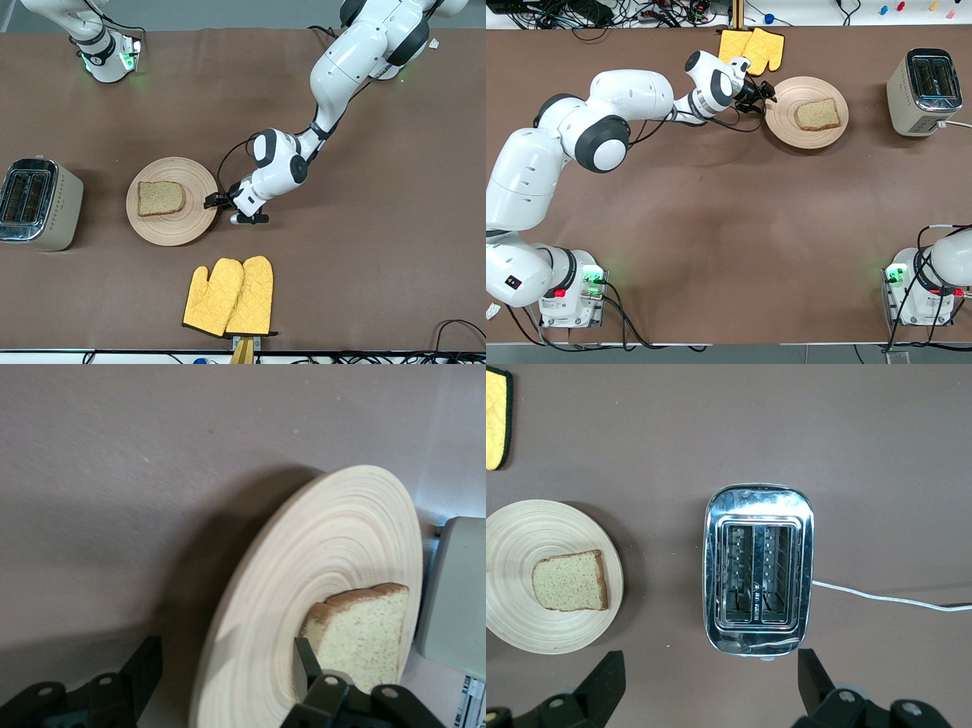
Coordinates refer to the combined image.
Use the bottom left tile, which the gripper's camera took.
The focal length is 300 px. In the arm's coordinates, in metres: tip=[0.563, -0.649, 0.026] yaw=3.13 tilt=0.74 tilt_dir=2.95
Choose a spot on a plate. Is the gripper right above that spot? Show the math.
Plate: at (326, 537)
Going straight down, the gripper lands at: (226, 660)
Offset right in the image ~ 0.100 m
Offset up in the image ~ 0.056 m
Image right, in the arm's axes = (cos(yaw), sin(yaw)) = (cos(3.13), sin(3.13)) = (-1.000, 0.012)
Image up, in the arm's axes = (-sin(yaw), cos(yaw)) = (-0.012, -1.000)
Move = offset right * image right + offset up * image up = 0.100 * (-1.000, 0.012) + 0.056 * (-0.012, -1.000) = (-0.101, -0.055) m
Goal = tip + move = (0.563, -0.649) + (-0.101, -0.055) = (0.462, -0.704) m
Length of the move = sqrt((-0.101)**2 + (-0.055)**2) = 0.115 m
Lined up (within 0.02 m)? 0.115 >= 0.02, so no
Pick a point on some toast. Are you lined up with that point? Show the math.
Toast: at (360, 638)
Going straight down, the gripper lands at: (226, 660)
Offset right in the image ~ 0.145 m
Offset up in the image ~ -0.040 m (measured in the arm's xy plane; from this camera angle, the point appears above the landing spot)
Image right, in the arm's axes = (cos(yaw), sin(yaw)) = (cos(3.13), sin(3.13)) = (-1.000, 0.012)
Image up, in the arm's axes = (-sin(yaw), cos(yaw)) = (-0.012, -1.000)
Move = offset right * image right + offset up * image up = 0.145 * (-1.000, 0.012) + (-0.040) * (-0.012, -1.000) = (-0.145, 0.042) m
Goal = tip + move = (0.563, -0.649) + (-0.145, 0.042) = (0.418, -0.607) m
Length of the move = sqrt((-0.145)**2 + 0.042**2) = 0.151 m
Lined up (within 0.02 m)? 0.151 >= 0.02, so no
